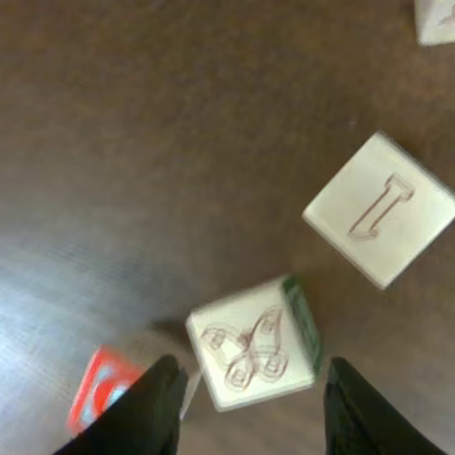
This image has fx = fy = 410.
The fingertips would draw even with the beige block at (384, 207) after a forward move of 3.1 cm.
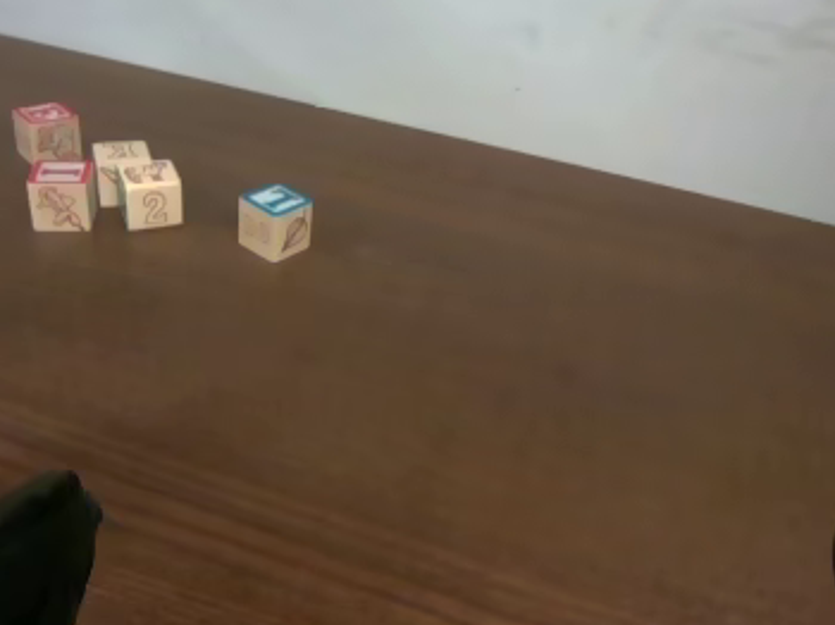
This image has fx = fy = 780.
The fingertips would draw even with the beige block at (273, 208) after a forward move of 32.8 cm.
